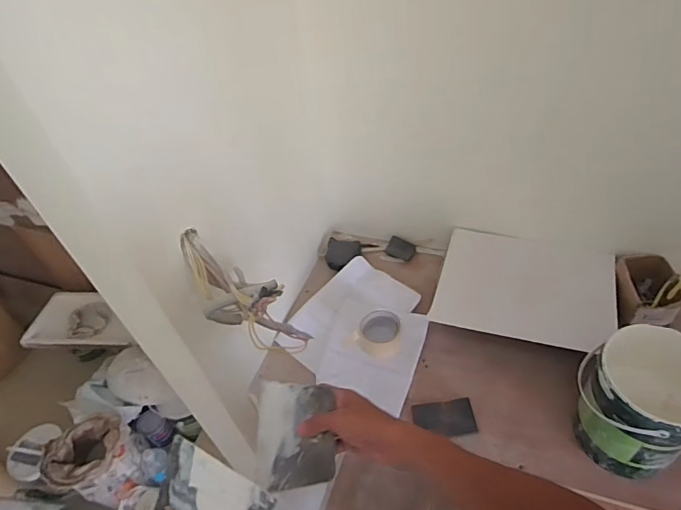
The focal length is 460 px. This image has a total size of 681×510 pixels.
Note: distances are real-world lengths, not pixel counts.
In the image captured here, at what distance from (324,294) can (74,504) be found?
1.173 metres

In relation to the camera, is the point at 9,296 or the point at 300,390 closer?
the point at 300,390

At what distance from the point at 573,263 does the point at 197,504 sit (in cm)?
89.0

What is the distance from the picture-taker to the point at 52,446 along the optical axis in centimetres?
143.3

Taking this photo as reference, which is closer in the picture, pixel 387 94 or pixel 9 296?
pixel 387 94

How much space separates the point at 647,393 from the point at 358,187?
2.488 ft

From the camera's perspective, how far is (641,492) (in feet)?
2.439

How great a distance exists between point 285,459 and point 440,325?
0.522 metres

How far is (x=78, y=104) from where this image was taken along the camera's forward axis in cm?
62.6

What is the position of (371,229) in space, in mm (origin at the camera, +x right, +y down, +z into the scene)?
(84, -70, 1223)

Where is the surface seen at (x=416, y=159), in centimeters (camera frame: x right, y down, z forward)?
(19.4, -24.0, 115.1)

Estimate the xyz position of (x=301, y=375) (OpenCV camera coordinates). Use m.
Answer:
(-0.078, 0.249, 0.964)

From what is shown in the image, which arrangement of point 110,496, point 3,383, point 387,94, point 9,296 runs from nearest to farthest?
1. point 387,94
2. point 110,496
3. point 3,383
4. point 9,296

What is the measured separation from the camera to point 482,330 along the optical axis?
959 mm

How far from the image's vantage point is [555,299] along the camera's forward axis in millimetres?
961

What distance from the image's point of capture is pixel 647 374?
710 millimetres

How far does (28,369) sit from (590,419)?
204.7cm

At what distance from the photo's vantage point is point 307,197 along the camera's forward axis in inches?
45.42

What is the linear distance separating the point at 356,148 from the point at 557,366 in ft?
2.188

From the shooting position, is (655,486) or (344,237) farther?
(344,237)

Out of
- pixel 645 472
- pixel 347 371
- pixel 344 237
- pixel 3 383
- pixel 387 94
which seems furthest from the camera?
pixel 3 383

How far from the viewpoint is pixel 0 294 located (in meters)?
2.291

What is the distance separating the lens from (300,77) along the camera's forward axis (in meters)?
1.020
